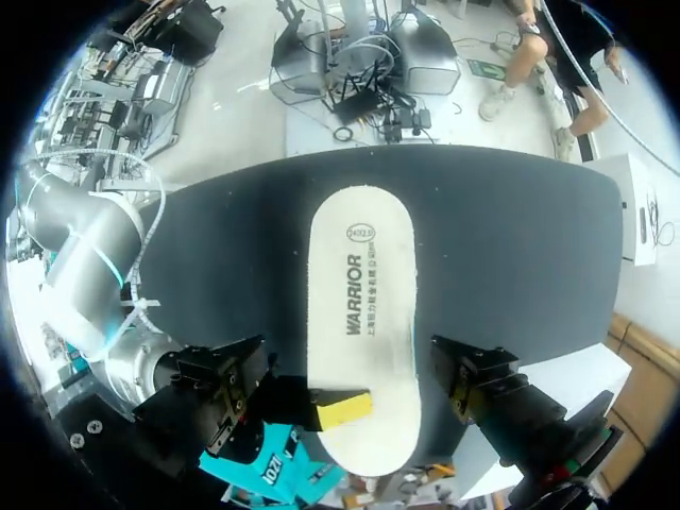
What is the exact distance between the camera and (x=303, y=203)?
29.9 centimetres

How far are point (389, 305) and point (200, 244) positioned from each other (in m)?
0.360

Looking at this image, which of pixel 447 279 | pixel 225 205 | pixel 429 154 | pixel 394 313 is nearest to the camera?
pixel 394 313

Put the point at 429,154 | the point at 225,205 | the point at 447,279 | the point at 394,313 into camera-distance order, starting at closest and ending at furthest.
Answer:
the point at 394,313 → the point at 429,154 → the point at 447,279 → the point at 225,205

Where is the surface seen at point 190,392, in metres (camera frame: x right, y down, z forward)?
(-0.050, 0.042, 0.050)

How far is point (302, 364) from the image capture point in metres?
0.347

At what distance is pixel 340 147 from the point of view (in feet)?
2.885

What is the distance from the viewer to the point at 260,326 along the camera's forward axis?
0.346 metres

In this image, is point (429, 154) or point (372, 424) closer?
point (372, 424)

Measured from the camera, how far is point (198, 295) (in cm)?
36.2

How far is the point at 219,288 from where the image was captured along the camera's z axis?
34.8 centimetres

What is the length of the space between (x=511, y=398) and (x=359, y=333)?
101 mm

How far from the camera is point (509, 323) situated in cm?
28.0

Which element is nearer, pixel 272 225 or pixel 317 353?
pixel 317 353

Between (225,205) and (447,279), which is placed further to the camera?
(225,205)

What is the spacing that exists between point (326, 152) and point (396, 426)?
0.321 metres

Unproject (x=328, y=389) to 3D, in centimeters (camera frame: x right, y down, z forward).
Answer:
(-1.2, 8.9, 13.8)

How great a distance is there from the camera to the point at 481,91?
0.758 m

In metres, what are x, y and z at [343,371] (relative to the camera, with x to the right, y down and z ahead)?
(-0.002, 0.073, 0.137)

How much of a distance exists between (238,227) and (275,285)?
10.9cm

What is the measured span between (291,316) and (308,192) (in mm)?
184

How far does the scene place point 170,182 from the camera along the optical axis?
3.788ft
